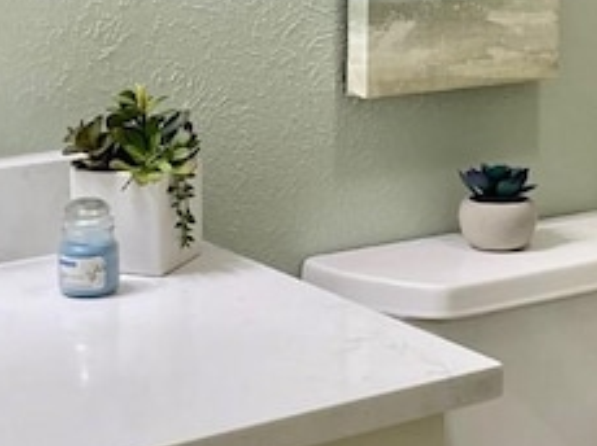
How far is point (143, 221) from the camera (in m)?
1.61
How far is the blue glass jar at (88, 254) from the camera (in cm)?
153.4
